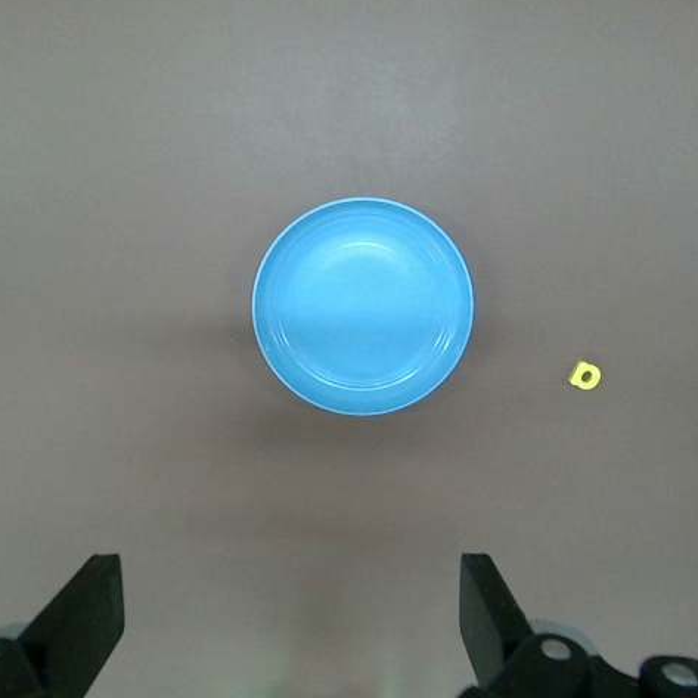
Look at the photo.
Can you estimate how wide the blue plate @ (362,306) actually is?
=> roughly 19.8 cm
